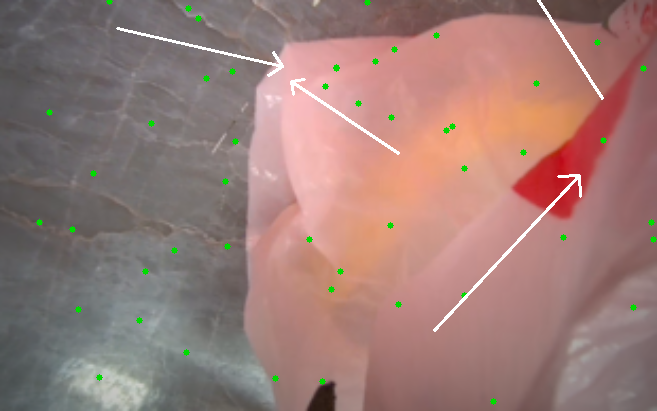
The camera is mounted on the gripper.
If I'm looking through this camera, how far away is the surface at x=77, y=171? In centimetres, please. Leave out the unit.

14.6

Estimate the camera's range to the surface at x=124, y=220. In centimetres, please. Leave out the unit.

14.8

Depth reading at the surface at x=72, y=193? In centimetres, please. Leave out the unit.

14.6

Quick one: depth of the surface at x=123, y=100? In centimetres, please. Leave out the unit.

15.0

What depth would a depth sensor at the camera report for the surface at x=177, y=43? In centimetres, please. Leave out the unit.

15.3

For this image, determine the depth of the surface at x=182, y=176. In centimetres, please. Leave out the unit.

15.2

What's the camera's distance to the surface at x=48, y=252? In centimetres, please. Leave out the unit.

14.4

